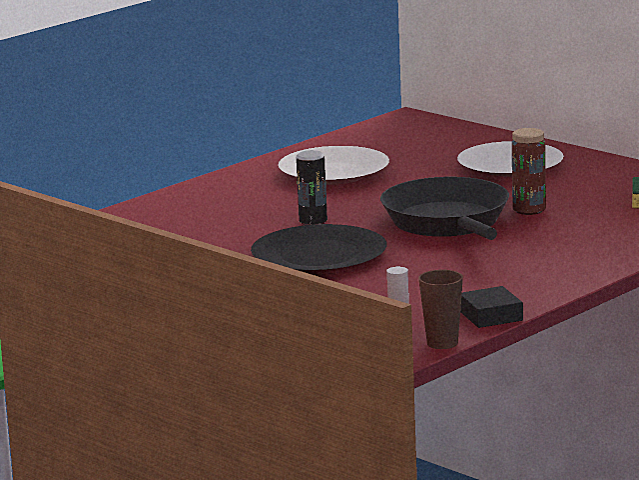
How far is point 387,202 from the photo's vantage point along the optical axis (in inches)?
177.81

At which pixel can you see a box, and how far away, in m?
(491, 306), 3.976 m

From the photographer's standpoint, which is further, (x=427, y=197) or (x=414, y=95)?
(x=414, y=95)

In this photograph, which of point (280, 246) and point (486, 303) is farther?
point (280, 246)

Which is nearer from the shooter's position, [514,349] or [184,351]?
[184,351]

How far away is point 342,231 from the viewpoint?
4.427 metres

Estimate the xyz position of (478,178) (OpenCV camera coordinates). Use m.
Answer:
(0.312, -0.120, 4.728)

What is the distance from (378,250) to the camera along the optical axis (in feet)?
14.153

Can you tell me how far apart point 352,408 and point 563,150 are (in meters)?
1.170

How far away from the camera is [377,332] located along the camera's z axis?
3.800 meters

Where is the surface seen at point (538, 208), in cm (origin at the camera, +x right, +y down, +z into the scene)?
(40.8, -5.9, 450.1)

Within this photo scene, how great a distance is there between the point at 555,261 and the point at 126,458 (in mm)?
851

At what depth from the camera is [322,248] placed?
4.368m

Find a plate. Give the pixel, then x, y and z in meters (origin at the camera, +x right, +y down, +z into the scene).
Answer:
[319, 246], at (0.001, 0.012, 4.379)

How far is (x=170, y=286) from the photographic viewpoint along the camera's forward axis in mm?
4141

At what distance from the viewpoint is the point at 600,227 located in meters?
4.424

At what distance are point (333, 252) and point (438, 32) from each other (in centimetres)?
90.7

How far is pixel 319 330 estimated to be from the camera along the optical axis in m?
3.897

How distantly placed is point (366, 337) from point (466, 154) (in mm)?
1075
